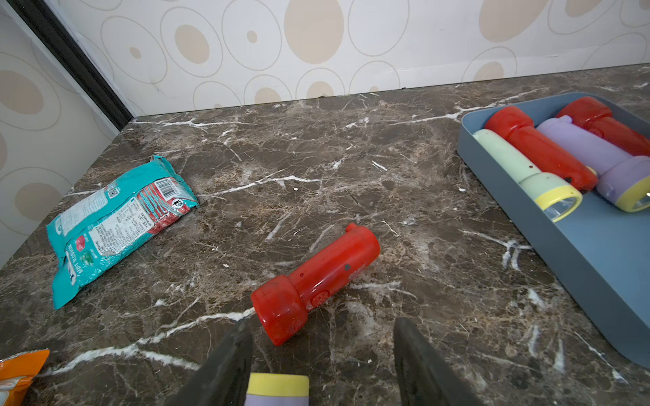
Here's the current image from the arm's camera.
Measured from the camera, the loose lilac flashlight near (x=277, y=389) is 0.144 m away.
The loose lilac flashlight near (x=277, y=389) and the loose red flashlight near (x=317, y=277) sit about 0.075 m from each other.
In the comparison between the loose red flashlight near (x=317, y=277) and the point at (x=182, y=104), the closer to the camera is the loose red flashlight near (x=317, y=277).
